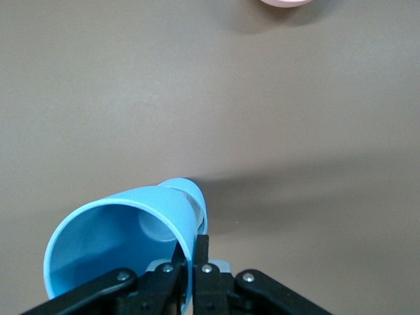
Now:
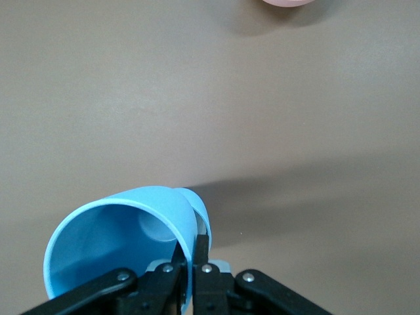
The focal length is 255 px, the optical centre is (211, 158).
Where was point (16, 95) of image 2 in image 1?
[26, 88]
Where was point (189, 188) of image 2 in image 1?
[190, 179]
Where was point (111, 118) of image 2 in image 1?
[115, 111]
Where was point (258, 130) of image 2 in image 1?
[255, 124]
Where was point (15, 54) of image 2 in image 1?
[26, 49]
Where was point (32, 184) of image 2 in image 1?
[41, 172]
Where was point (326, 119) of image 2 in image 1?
[320, 115]
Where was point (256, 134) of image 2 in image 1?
[253, 129]
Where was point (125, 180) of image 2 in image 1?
[128, 170]
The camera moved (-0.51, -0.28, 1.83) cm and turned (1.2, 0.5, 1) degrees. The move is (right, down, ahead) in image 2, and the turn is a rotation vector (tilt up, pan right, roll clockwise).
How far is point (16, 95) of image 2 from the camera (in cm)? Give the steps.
Match in image 1: (26, 88)
Lens distortion: small
Without the rotation = (26, 88) rotated by (-1.2, -0.5, -1) degrees = (22, 97)
Shift in x = 22 - 16 = 6 px, too small to triangulate
Depth by eye ≈ 32.3 cm
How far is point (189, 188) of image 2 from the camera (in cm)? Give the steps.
Match in image 1: (190, 179)
Lens distortion: small
Without the rotation = (190, 179) rotated by (-1.2, -0.5, -1) degrees = (188, 185)
Shift in y = 185 - 188 = -3 px, too small to triangulate
Depth by eye ≈ 33.8 cm
